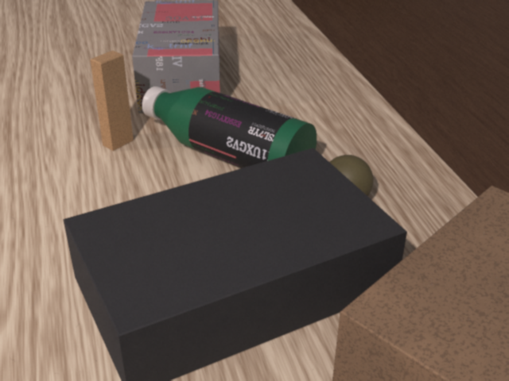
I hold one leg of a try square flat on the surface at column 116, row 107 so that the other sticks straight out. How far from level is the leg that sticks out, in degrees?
0°.

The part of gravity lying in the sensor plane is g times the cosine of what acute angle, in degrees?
36°.

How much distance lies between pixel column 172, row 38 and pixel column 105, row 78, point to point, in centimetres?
12.4 cm.

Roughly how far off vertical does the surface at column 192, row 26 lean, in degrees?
90°.

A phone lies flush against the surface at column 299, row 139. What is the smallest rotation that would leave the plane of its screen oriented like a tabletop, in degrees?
90°.

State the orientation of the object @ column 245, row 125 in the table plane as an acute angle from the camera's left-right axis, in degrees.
35°.

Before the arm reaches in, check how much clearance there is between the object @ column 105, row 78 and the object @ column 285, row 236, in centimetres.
15.3 cm.

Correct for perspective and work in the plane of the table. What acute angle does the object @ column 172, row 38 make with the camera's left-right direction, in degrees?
87°.

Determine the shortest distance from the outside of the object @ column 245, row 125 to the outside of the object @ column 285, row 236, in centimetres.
1.7 cm.

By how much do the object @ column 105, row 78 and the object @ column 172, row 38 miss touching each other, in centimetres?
4.5 cm.

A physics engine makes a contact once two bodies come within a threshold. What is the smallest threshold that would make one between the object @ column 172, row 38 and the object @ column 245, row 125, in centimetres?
1.6 cm.

